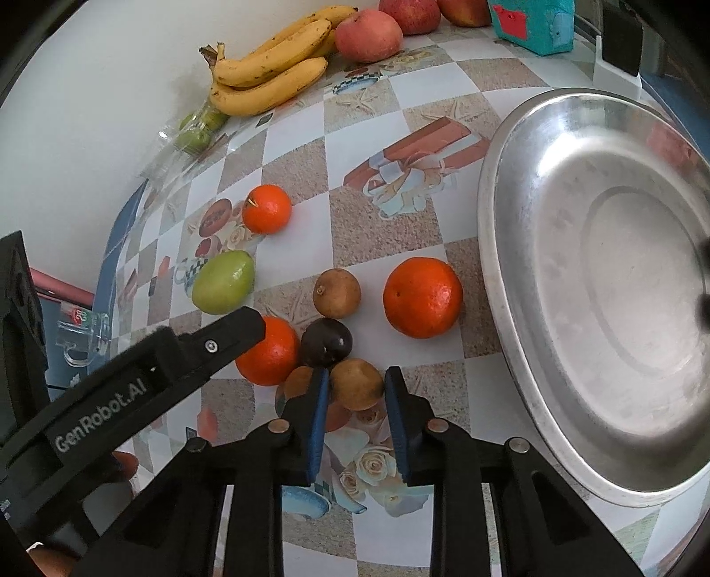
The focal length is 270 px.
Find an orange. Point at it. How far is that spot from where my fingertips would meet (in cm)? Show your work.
Where the fingertips would meet: pixel (356, 380), depth ≈ 12.9 cm
Orange: pixel (422, 297), depth ≈ 10.7 cm
Forward = object depth - fingertip depth = 10.7 - 12.9 = -2.2 cm
Right of the fingertips ≈ 2.6 cm
Down from the fingertips ≈ -4.0 cm
Straight-line distance = √(forward² + right² + down²) = √((-2.2)² + 2.6² + (-4.0)²) = 5.3 cm
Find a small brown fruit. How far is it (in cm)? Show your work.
Pixel: (336, 291)
Edge pixels: (331, 317), (343, 269)
Apparent span = √((343 - 331)² + (317 - 269)²) = 49 px
True span ≈ 2.5 cm
Depth = focal length · true span / apparent span = 270 · 2.5 / 49 = 13.8 cm
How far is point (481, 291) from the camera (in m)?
0.126
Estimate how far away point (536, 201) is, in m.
0.116
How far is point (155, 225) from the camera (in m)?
0.308
